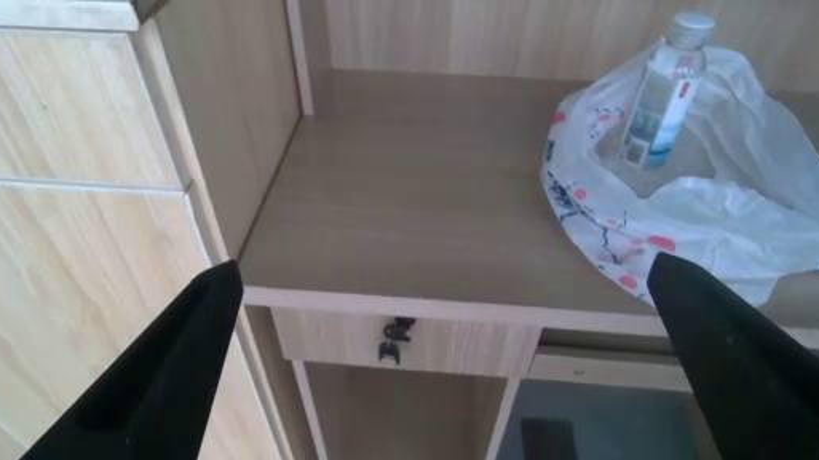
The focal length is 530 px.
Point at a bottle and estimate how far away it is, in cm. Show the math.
Location: (676, 66)
Edge pixels: (643, 79), (692, 99)
Span in pixels = sqrt((692 - 643)^2 + (99 - 79)^2) = 53 px
Physical span ≈ 5.2 cm
Depth = focal length * physical span / span in pixels = 530 * 5.2 / 53 = 52.0 cm
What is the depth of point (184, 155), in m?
0.431
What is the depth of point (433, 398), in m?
1.066
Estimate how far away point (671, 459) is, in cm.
111.0
